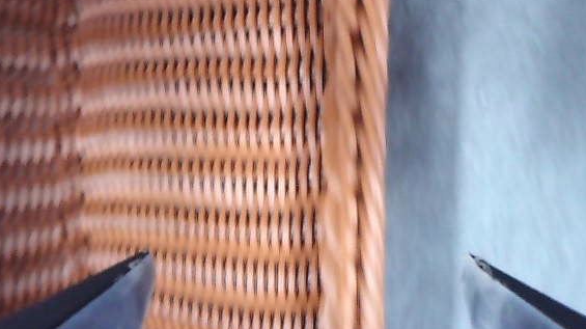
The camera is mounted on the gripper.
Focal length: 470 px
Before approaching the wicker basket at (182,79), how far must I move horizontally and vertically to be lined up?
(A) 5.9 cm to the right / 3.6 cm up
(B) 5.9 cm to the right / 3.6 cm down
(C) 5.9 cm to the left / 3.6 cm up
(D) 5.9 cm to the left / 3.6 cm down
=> C
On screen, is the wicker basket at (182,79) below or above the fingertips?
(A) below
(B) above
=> B
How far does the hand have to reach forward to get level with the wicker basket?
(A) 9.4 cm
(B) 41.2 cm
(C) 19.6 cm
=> A
